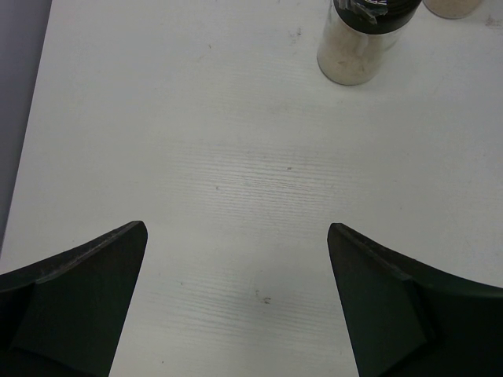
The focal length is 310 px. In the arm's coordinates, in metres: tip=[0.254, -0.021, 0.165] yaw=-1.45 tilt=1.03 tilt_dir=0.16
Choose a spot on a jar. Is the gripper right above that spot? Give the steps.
Jar: at (362, 27)
Going straight down, the gripper lands at: (252, 233)
Offset right in the image ≈ 0.085 m
Offset up in the image ≈ 0.146 m
Image right, in the arm's axes = (cos(yaw), sin(yaw)) = (cos(-1.45), sin(-1.45)) = (0.121, -0.993)
Image up, in the arm's axes = (-sin(yaw), cos(yaw)) = (0.993, 0.121)
Move = offset right × image right + offset up × image up = 0.085 × (0.121, -0.993) + 0.146 × (0.993, 0.121) = (0.155, -0.067) m
Goal = tip + move = (0.254, -0.021) + (0.155, -0.067) = (0.409, -0.088) m
Distance to move = √(0.155² + (-0.067)²) = 0.169 m
Lined up (within 0.02 m)? 0.169 ≥ 0.02, so no
